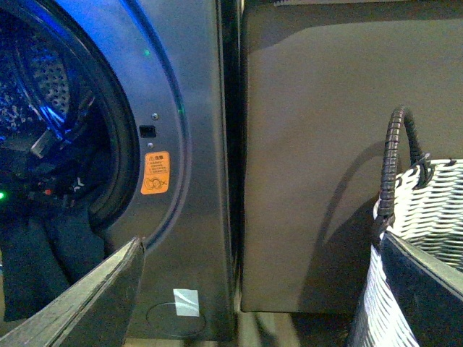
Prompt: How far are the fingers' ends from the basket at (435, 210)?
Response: 32.0 cm

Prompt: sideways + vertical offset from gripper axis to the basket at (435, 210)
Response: right: 22.4 cm; down: 12.7 cm

